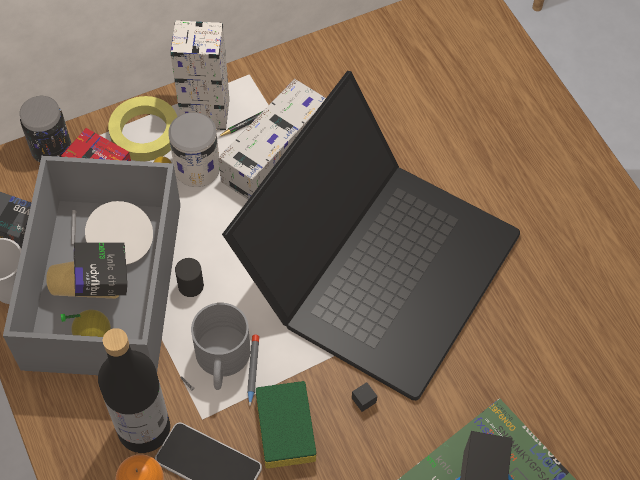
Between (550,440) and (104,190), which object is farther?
(104,190)

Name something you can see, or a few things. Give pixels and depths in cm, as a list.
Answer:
- mug (220,337): 173.8 cm

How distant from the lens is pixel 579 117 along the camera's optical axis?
195.5cm

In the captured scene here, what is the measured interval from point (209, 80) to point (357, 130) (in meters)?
0.245

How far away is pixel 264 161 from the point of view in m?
1.813

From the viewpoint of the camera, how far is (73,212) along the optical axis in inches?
72.29

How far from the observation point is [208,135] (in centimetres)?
179.1

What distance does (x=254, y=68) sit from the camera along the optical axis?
199.6 cm

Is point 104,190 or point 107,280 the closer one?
point 107,280

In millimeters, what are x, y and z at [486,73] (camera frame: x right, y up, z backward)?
(286, 286, -1998)

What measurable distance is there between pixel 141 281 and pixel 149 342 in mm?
181

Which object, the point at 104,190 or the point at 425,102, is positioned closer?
the point at 104,190

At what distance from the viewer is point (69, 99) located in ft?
7.133

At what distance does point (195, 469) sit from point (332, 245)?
15.77 inches

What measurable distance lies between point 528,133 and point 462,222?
219 mm

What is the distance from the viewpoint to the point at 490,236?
1.823 metres

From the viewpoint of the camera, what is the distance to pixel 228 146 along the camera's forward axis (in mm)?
1914

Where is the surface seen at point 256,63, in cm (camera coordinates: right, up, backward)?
(-10.9, 30.4, -200.1)
